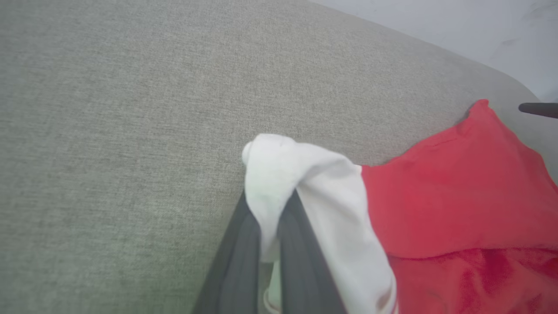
- Is the distance from the camera to the surface at (85,15) greater than the distance to the surface at (147,270)?
= Yep
- Is the distance from the camera to the surface at (436,93) greater than the distance to the surface at (177,242)?
= Yep
- Is the distance from the camera to the surface at (510,38) greater than the distance to the surface at (55,249)?
= Yep
- I want to know how far the surface at (103,148) is from the camera. Report lengths in meters.
= 0.126
- need distance the surface at (436,93) to the surface at (103,148)
Report lengths in meters.
= 0.346
